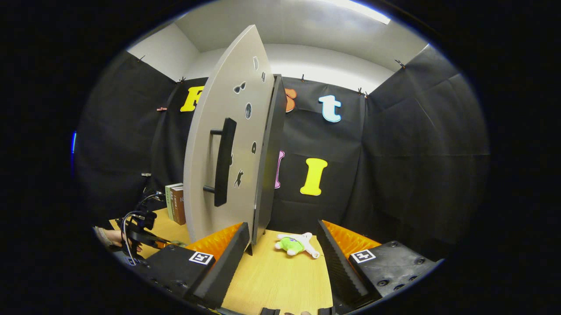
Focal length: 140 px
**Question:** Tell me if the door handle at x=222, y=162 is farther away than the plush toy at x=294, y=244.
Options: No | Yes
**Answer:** No

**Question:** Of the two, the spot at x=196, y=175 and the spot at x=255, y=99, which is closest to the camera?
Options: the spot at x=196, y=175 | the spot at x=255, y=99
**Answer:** the spot at x=196, y=175

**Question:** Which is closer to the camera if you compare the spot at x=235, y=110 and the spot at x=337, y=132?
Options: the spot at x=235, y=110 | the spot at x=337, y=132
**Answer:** the spot at x=235, y=110

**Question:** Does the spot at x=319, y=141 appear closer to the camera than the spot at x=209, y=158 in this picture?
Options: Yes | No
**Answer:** No

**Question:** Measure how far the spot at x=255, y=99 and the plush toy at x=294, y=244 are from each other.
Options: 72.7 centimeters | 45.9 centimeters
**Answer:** 72.7 centimeters

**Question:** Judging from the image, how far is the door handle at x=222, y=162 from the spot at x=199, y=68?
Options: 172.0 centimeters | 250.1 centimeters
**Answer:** 172.0 centimeters

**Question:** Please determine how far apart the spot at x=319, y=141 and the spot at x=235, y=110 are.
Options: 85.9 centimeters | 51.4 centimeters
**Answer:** 85.9 centimeters

